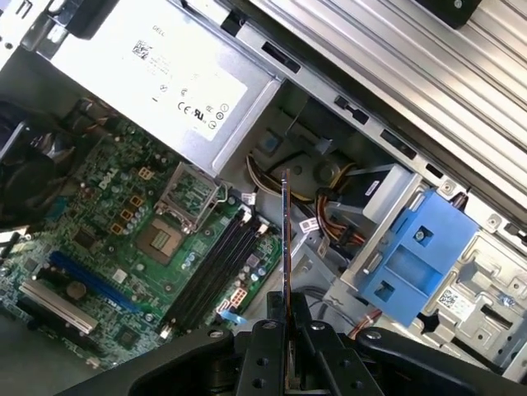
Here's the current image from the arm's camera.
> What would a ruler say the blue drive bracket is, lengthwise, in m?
0.081 m
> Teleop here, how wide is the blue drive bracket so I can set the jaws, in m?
0.044 m
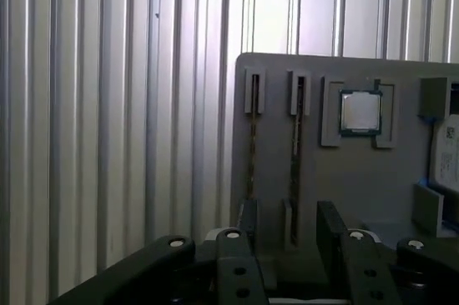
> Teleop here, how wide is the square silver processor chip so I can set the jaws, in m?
0.033 m
